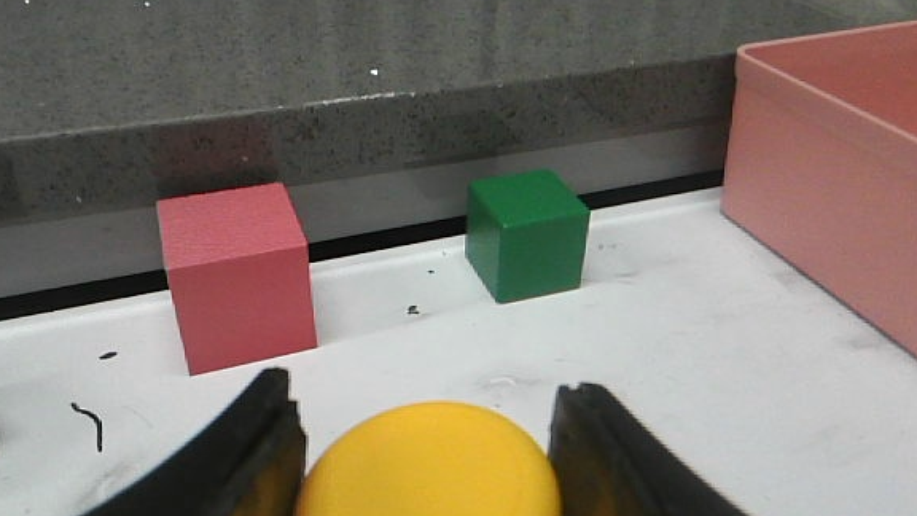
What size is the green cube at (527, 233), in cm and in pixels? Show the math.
Real size ≈ 6.7 cm
Edge pixels: (527, 172), (527, 297)
Size in the image = 297 - 172 = 125 px
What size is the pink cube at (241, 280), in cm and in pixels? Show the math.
Real size ≈ 8.1 cm
Edge pixels: (222, 192), (259, 358)
Size in the image = √((259 - 222)² + (358 - 192)²) = 170 px
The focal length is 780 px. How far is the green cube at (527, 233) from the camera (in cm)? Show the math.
Depth = focal length × real size / size in the image = 780 × 6.7 / 125 = 41.8 cm
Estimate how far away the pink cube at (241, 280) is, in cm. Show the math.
Depth = focal length × real size / size in the image = 780 × 8.1 / 170 = 37.2 cm
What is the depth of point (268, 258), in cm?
33.8
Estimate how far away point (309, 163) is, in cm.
40.0
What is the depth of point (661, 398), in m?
0.350
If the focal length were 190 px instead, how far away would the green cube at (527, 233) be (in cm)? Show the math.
Depth = focal length × real size / size in the image = 190 × 6.7 / 125 = 10.2 cm
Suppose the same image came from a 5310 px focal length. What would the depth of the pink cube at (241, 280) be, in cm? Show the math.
Depth = focal length × real size / size in the image = 5310 × 8.1 / 170 = 253.0 cm
